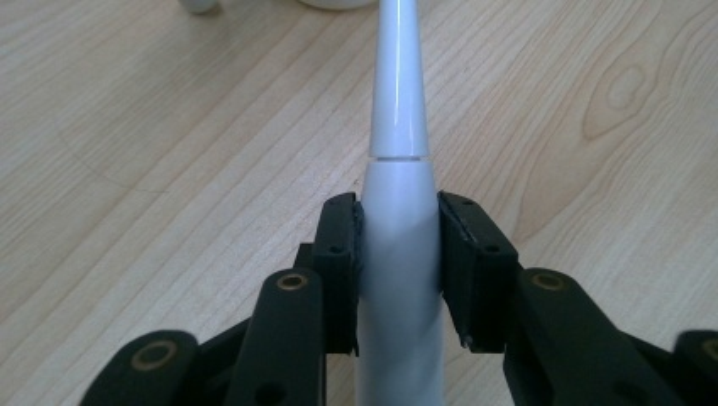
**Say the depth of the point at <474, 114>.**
From where the picture was taken, the point at <474, 114> is about 15.8 centimetres away.

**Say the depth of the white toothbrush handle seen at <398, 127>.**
From where the picture was taken, the white toothbrush handle seen at <398, 127> is about 9.2 centimetres away.

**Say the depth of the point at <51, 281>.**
From where the picture was taken, the point at <51, 281> is about 14.0 centimetres away.

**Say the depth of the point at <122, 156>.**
From where the picture was taken, the point at <122, 156> is about 14.9 centimetres away.

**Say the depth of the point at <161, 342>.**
From where the picture was taken, the point at <161, 342> is about 6.0 centimetres away.

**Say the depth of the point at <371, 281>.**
From where the picture was taken, the point at <371, 281> is about 9.4 centimetres away.

